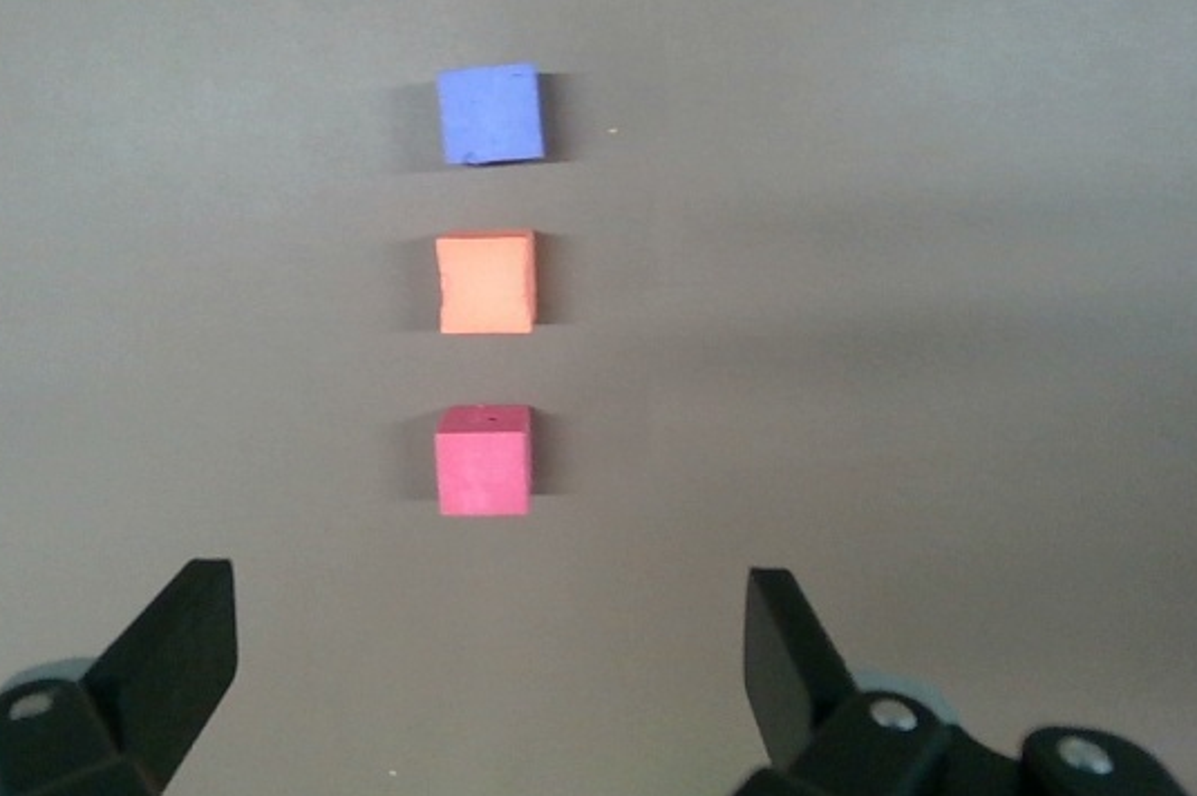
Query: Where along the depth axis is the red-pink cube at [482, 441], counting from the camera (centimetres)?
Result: 58.4 centimetres
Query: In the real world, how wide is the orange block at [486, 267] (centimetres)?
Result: 6.0 centimetres
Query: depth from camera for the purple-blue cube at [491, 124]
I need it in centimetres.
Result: 54.8 centimetres
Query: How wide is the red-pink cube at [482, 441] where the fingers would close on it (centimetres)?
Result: 6.3 centimetres
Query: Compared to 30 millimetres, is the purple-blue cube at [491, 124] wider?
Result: yes
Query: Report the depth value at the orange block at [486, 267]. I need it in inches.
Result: 22.3 inches
